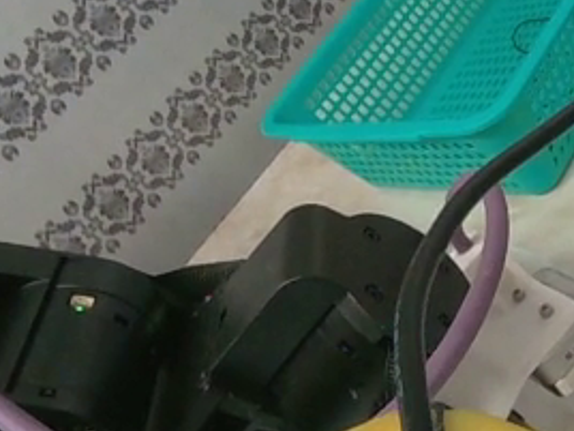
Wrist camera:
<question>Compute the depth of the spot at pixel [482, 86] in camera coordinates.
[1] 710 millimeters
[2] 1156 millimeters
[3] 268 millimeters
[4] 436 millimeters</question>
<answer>1</answer>
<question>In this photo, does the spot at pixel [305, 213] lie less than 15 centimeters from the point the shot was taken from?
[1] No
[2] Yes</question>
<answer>1</answer>
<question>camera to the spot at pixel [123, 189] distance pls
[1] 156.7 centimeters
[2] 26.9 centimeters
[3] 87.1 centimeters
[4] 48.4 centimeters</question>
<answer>3</answer>
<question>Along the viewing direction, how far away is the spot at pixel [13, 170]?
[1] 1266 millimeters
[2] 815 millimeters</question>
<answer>2</answer>
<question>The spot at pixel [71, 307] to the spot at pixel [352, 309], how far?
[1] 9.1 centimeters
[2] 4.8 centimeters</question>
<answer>1</answer>
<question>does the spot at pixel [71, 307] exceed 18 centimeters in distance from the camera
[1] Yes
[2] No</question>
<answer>1</answer>
